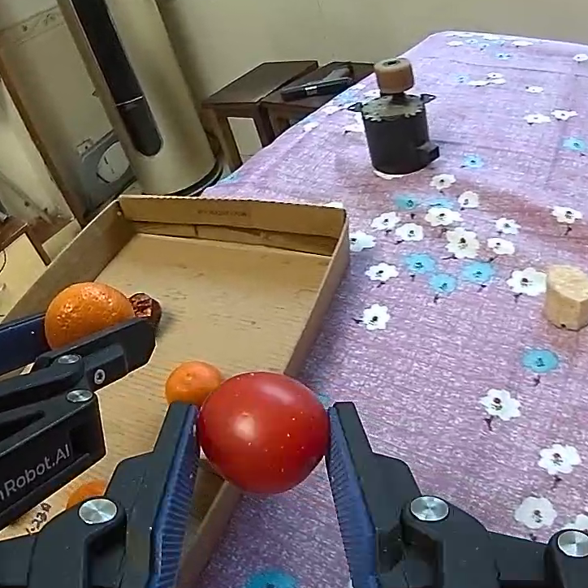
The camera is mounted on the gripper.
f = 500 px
The red tomato seen at (265, 430) sits 11 cm from the camera.
Side to side, the width of the red tomato seen at (265, 430) is about 3 cm.
